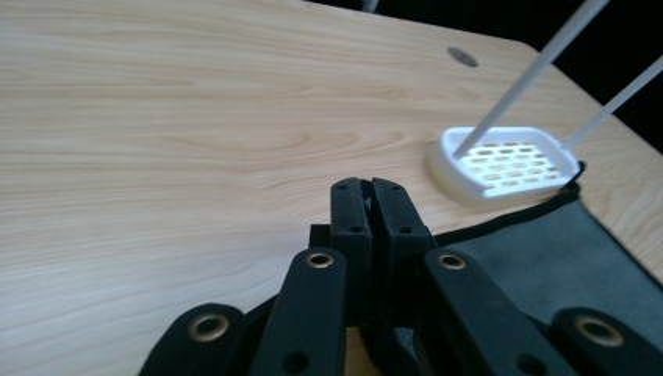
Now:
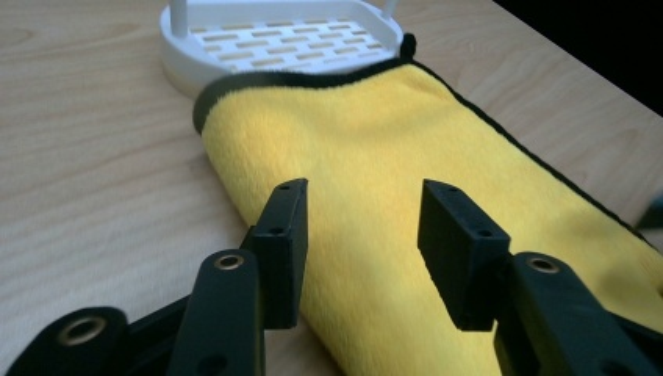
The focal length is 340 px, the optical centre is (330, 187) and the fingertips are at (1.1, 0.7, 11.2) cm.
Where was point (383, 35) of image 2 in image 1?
[560, 163]
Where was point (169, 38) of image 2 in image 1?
[451, 158]
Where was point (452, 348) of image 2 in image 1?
out of view
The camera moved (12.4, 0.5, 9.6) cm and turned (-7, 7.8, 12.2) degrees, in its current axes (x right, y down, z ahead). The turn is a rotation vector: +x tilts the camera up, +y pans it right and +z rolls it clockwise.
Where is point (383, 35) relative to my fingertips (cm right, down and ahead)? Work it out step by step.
Match in image 1: (560, 163)
Lens distortion: small
Without the rotation = (560, 163) rotated by (7, -7.8, -12.2) degrees = (489, 83)
Parallax in x = 489 - 383 = 106 px
Pixels from centre = 489 - 330 = 159 px
Depth = (focal length * move right - pixels from centre * move ahead) / parallax = (340 * 12.4 - 159 * 9.6) / 106 = (4216 - 1526.4) / 106 = 2689.6 / 106 = 25.4 cm
Right of the camera = (x - centre x) * depth / focal length = (383 - 330) * 25.4 / 340 = 4.0 cm
Down from the camera = (y - centre y) * depth / focal length = (35 - 187) * 25.4 / 340 = -11.4 cm
From the fingertips = (right, down, depth) - fingertips = (4.0, -11.4, 25.4) - (1.1, 0.7, 11.2) = (2.9, -12.1, 14.2) cm
Between the fingers? no
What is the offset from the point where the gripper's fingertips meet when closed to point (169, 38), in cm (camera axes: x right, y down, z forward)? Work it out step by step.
Match in image 1: (451, 158)
Lens distortion: small
Without the rotation = (451, 158) rotated by (7, -7.8, -12.2) degrees = (390, 98)
Parallax in x = 390 - 169 = 221 px
Pixels from centre = 390 - 330 = 60 px
Depth = (focal length * move right - pixels from centre * move ahead) / parallax = (340 * 12.4 - 60 * 9.6) / 221 = (4216 - 576) / 221 = 3640 / 221 = 16.5 cm
Right of the camera = (x - centre x) * depth / focal length = (169 - 330) * 16.5 / 340 = -7.8 cm
Down from the camera = (y - centre y) * depth / focal length = (38 - 187) * 16.5 / 340 = -7.2 cm
From the fingertips = (right, down, depth) - fingertips = (-7.8, -7.2, 16.5) - (1.1, 0.7, 11.2) = (-8.9, -7.9, 5.3) cm
Between the fingers? no
